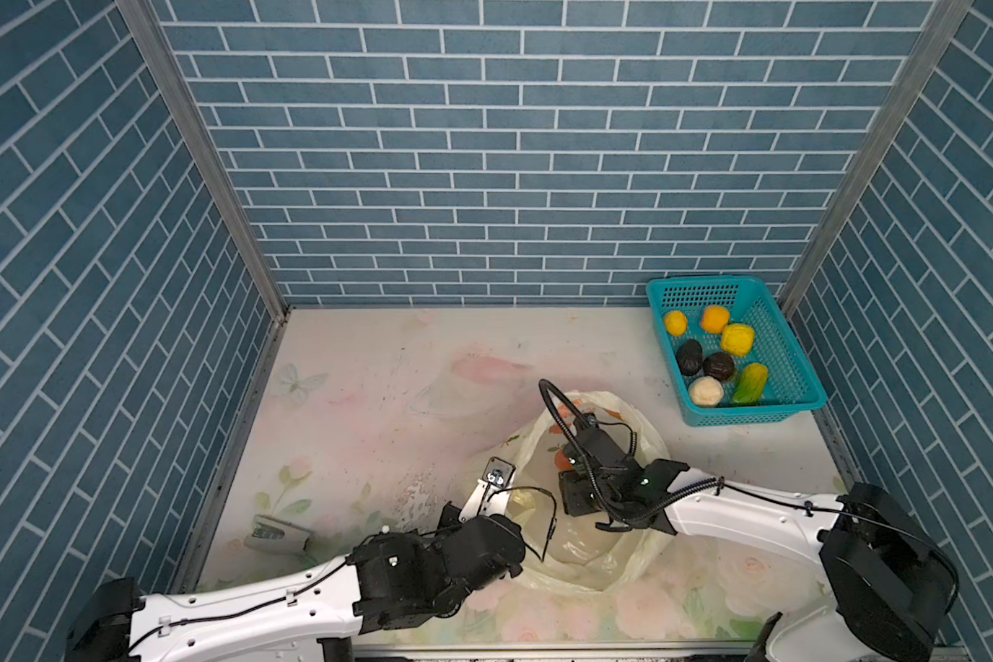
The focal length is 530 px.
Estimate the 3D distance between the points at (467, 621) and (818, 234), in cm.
101.5
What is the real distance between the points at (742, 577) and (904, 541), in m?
0.440
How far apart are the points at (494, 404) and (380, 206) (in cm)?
46.1
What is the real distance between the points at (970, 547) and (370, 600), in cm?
84.5
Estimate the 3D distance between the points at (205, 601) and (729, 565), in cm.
75.7
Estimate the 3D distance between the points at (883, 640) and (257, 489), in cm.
92.2
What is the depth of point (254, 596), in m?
0.469
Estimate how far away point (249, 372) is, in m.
1.163
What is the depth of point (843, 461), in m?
1.050
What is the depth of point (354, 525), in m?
0.912
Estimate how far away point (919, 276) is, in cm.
86.6
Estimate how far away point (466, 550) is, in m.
0.526
